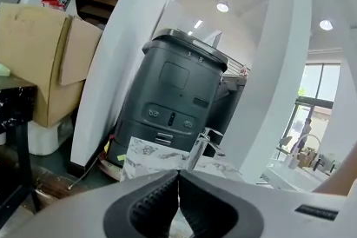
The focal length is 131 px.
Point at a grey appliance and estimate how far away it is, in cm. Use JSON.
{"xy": [172, 99], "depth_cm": 76.4}
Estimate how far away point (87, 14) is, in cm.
178.2
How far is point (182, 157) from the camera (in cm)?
47.4
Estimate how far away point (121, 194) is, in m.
0.066
